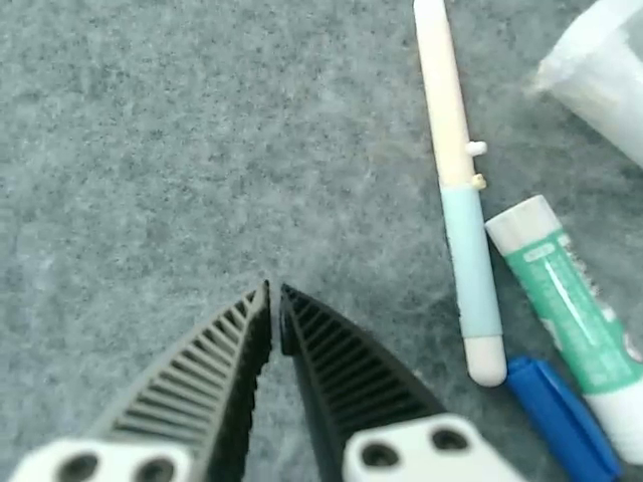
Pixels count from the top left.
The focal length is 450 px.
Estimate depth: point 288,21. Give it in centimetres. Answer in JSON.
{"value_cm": 17.9}
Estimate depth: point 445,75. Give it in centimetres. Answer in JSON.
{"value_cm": 16.0}
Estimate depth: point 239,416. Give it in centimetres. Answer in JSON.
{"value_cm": 9.4}
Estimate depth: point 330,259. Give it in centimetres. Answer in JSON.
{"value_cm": 15.4}
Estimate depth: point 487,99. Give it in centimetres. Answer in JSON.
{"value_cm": 16.8}
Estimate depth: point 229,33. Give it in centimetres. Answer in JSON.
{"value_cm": 17.7}
